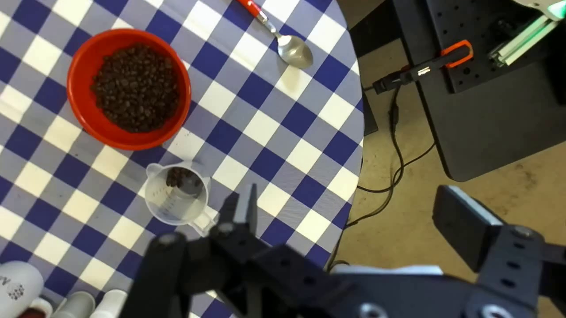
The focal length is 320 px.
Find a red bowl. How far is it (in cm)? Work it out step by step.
Position in the image: (82, 90)
Endpoints: (92, 37), (164, 141)
Span in the image = √((164 - 92)² + (141 - 37)²) = 126 px
True span ≈ 16.2 cm
Distance from the camera = focal length × true span / span in the image = 320 × 16.2 / 126 = 41.1 cm
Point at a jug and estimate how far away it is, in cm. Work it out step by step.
Position in the image: (170, 205)
Endpoints: (146, 201), (208, 196)
Span in the image = √((208 - 146)² + (201 - 196)²) = 62 px
True span ≈ 8.9 cm
Distance from the camera = focal length × true span / span in the image = 320 × 8.9 / 62 = 45.9 cm
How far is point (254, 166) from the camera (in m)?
0.517
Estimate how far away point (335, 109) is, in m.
0.509
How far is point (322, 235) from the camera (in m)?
0.541
